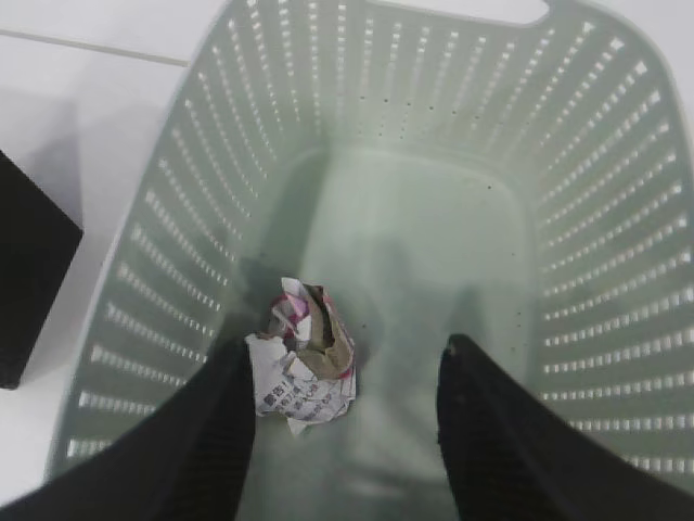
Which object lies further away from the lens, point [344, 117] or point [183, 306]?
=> Between point [344, 117] and point [183, 306], the greater distance from the camera belongs to point [344, 117].
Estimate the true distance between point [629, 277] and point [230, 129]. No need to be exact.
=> Measured in 3D, the distance from point [629, 277] to point [230, 129] is 0.15 m.
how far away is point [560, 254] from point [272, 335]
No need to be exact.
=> Point [272, 335] and point [560, 254] are 0.12 m apart.
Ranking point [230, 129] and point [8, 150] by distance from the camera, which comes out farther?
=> Depth comparison of point [230, 129] and point [8, 150]: the farther is point [8, 150].
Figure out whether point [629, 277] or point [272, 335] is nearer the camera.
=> Depth-wise, of point [272, 335] and point [629, 277], the nearer is point [629, 277].
